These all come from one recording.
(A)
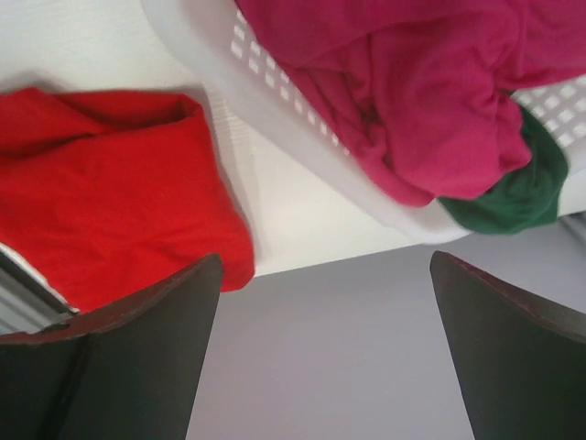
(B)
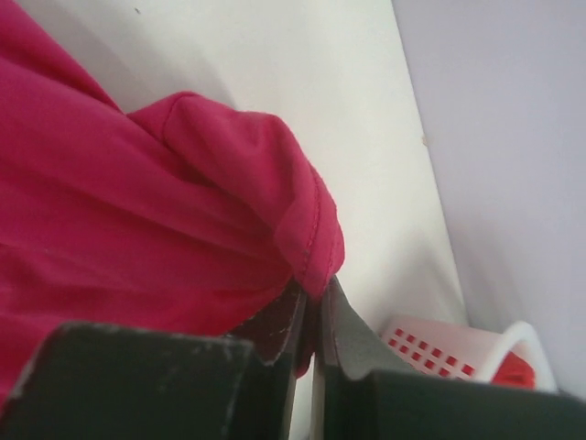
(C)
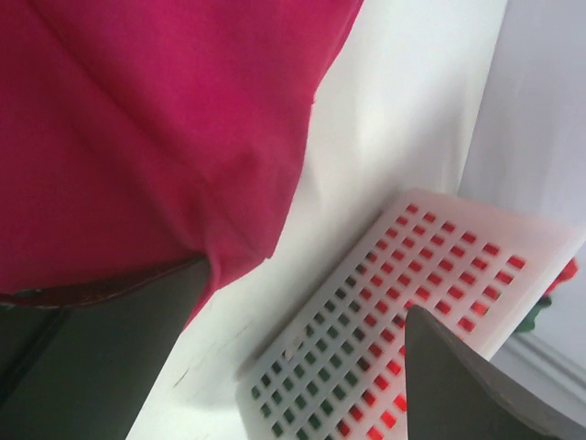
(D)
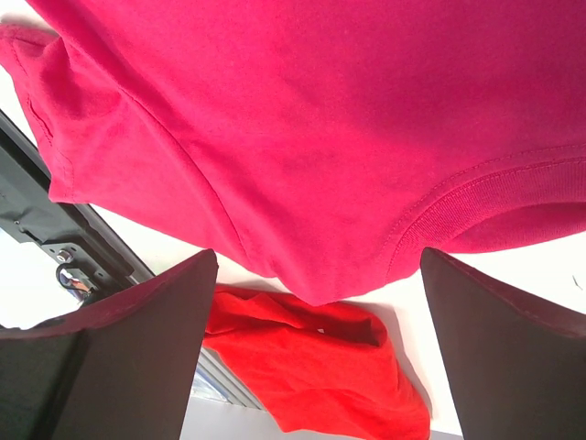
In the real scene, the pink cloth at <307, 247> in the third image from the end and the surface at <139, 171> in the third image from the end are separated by 9.8 cm, point to point.
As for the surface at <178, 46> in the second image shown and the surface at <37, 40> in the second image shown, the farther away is the surface at <178, 46> in the second image shown.
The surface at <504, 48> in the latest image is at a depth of 12.7 cm.
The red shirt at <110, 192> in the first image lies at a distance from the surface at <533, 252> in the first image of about 51.3 cm.
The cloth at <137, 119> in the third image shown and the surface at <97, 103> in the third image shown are 1.1 cm apart.
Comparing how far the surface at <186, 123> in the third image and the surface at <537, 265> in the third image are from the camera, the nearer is the surface at <186, 123> in the third image.
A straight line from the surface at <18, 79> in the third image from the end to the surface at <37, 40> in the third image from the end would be 1.9 cm long.
